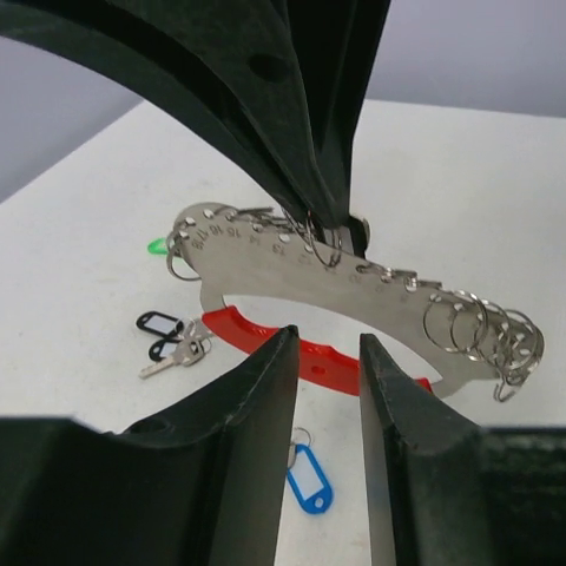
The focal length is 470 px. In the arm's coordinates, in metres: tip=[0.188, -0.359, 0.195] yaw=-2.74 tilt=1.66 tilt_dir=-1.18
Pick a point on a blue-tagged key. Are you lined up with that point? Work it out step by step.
Blue-tagged key: pixel (309, 482)
Going straight down, the gripper lands at: (326, 341)
Offset right in the image: about -0.038 m
Offset up in the image: about 0.027 m, after correcting for the viewing angle (in raw pixels, the point is below the landing spot)
Image right, in the arm's axes = (cos(yaw), sin(yaw)) = (cos(-2.74), sin(-2.74)) = (-0.920, -0.391)
Image up, in the arm's axes = (-sin(yaw), cos(yaw)) = (0.391, -0.920)
Move = offset right * image right + offset up * image up = -0.038 * (-0.920, -0.391) + 0.027 * (0.391, -0.920) = (0.046, -0.010) m
New position = tip + move = (0.188, -0.359) + (0.046, -0.010) = (0.234, -0.369) m
Length of the move = sqrt(0.046^2 + (-0.010)^2) = 0.047 m
Lined up (within 0.02 m)? 0.047 >= 0.02, so no
